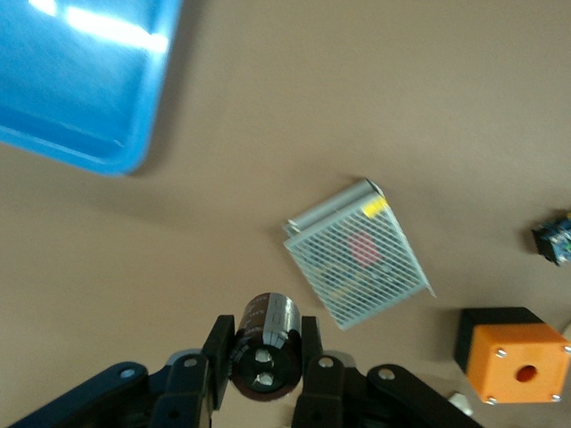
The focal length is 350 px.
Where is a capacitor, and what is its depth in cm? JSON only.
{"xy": [266, 352], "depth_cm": 13.6}
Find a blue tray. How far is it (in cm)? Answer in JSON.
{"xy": [84, 61], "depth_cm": 30.1}
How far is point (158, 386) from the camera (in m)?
0.111
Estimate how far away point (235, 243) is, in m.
0.355
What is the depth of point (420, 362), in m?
0.403
